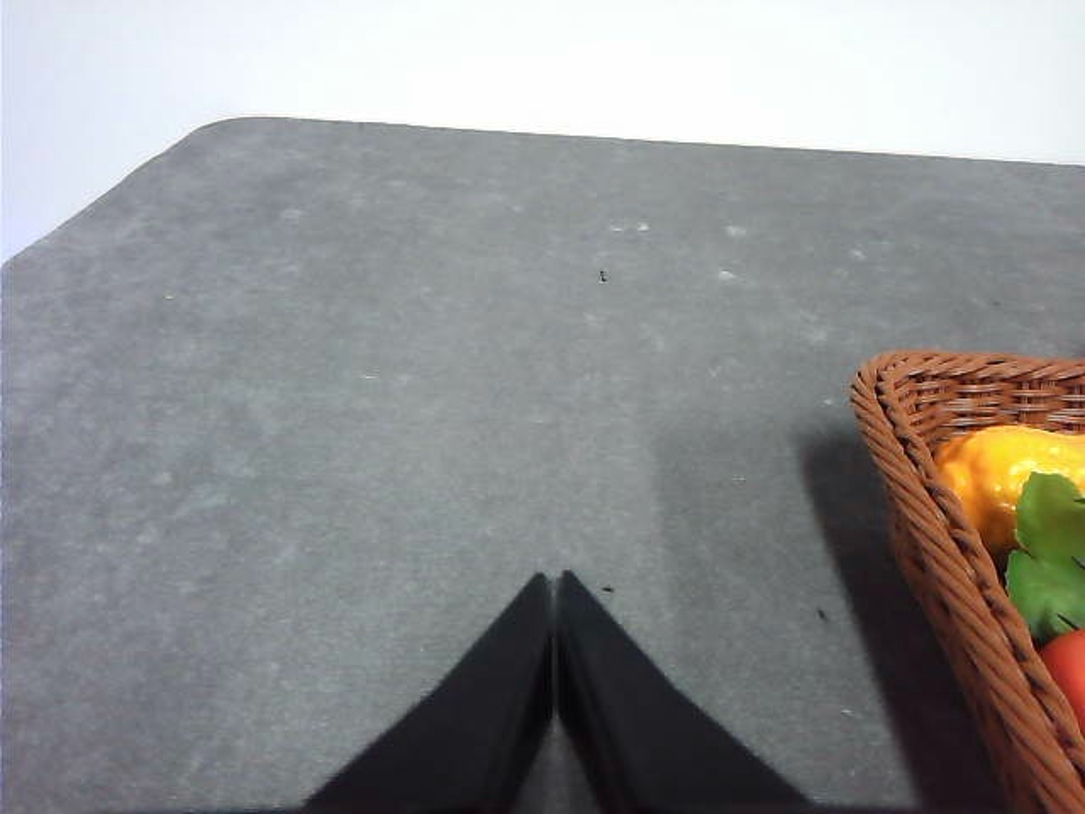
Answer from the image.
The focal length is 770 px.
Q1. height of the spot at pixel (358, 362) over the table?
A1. Approximately 0.000 m

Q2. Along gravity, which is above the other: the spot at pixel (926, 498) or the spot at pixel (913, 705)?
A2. The spot at pixel (926, 498)

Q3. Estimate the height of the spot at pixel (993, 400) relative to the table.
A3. Approximately 0.052 m

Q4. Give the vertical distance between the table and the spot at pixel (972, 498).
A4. Approximately 0.049 m

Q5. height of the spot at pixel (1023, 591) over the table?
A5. Approximately 0.047 m

